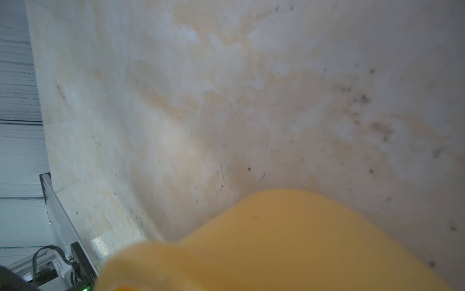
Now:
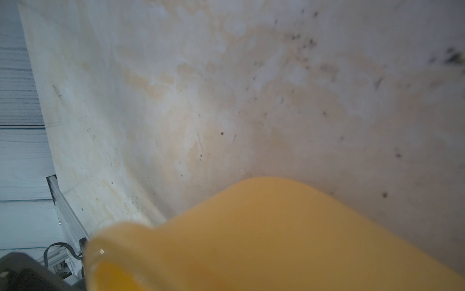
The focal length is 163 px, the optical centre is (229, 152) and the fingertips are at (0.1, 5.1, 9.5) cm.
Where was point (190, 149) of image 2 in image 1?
[210, 177]
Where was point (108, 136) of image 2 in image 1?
[115, 147]
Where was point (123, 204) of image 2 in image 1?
[126, 217]
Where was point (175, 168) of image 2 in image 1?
[190, 193]
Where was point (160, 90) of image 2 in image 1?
[182, 113]
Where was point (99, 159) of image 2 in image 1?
[102, 168]
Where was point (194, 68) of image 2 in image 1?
[224, 98]
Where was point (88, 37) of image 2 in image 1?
[103, 45]
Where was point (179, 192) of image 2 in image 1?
[192, 217]
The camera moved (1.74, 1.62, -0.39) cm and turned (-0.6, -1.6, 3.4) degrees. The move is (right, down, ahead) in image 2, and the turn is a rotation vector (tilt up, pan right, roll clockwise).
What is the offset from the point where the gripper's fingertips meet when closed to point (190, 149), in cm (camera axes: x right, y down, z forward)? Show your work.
Match in image 1: (210, 177)
Lens distortion: small
With the camera's turn undone = (210, 177) rotated by (0.6, 1.6, -3.4) degrees = (216, 176)
Disparity in y = 176 - 149 = 27 px
Pixels from centre = 176 - 152 = 24 px
Depth = (focal length * move down - pixels from centre * move ahead) / disparity = (163 * 1.62 - 24 * (-0.39)) / 27 = (264.06 - (-9.36)) / 27 = 273.42 / 27 = 10.1 cm
Right of the camera = (x - centre x) * depth / focal length = (190 - 229) * 10.1 / 163 = -2.4 cm
Down from the camera = (y - centre y) * depth / focal length = (149 - 152) * 10.1 / 163 = -0.2 cm
From the fingertips = (right, down, depth) - fingertips = (-2.4, -0.2, 10.1) - (0.1, 5.1, 9.5) = (-2.5, -5.3, 0.6) cm
If I closed now, would that point be between the fingertips? no
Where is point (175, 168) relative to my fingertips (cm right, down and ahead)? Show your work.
Match in image 1: (190, 193)
Lens distortion: small
With the camera's turn undone = (190, 193) rotated by (0.6, 1.6, -3.4) degrees = (197, 193)
Disparity in y = 193 - 168 = 25 px
Pixels from centre = 193 - 152 = 41 px
Depth = (focal length * move down - pixels from centre * move ahead) / disparity = (163 * 1.62 - 41 * (-0.39)) / 25 = (264.06 - (-15.99)) / 25 = 280.05 / 25 = 11.2 cm
Right of the camera = (x - centre x) * depth / focal length = (175 - 229) * 11.2 / 163 = -3.7 cm
Down from the camera = (y - centre y) * depth / focal length = (168 - 152) * 11.2 / 163 = 1.1 cm
From the fingertips = (right, down, depth) - fingertips = (-3.7, 1.1, 11.2) - (0.1, 5.1, 9.5) = (-3.8, -4.0, 1.7) cm
If I closed now, would that point be between the fingertips? no
